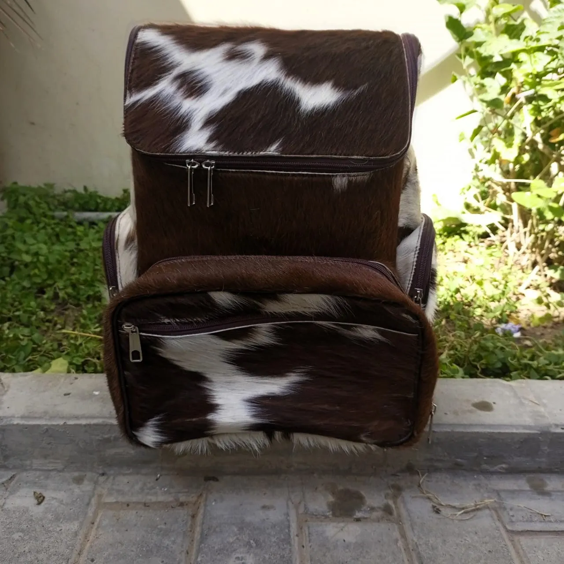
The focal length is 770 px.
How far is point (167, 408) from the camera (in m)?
0.776
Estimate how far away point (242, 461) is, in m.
0.905
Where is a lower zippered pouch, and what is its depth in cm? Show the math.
Location: (269, 353)
Opposite edges: (104, 350), (436, 358)
Span in the image = √((436 − 104)² + (358 − 350)²) = 332 px
Real span ≈ 32.5 cm
Distance from the camera = focal length × real span ÷ span in the image = 770 × 32.5 ÷ 332 = 75.4 cm
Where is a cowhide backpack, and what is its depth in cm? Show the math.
Location: (272, 241)
Opposite edges: (269, 31), (272, 437)
Span in the image = √((272 − 269)² + (437 − 31)²) = 406 px
Real span ≈ 40.2 cm
Distance from the camera = focal length × real span ÷ span in the image = 770 × 40.2 ÷ 406 = 76.2 cm
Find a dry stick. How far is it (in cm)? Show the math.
Location: (465, 506)
Opposite edges: (422, 495), (549, 516)
Span in the image = √((549 − 422)² + (516 − 495)²) = 129 px
Real span ≈ 14.8 cm
Distance from the camera = focal length × real span ÷ span in the image = 770 × 14.8 ÷ 129 = 88.3 cm
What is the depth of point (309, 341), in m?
0.751
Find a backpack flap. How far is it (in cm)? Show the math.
Location: (268, 139)
Opposite edges: (128, 141), (410, 135)
Span in the image = √((410 − 128)² + (141 − 135)²) = 282 px
Real span ≈ 27.9 cm
Distance from the camera = focal length × real span ÷ span in the image = 770 × 27.9 ÷ 282 = 76.2 cm
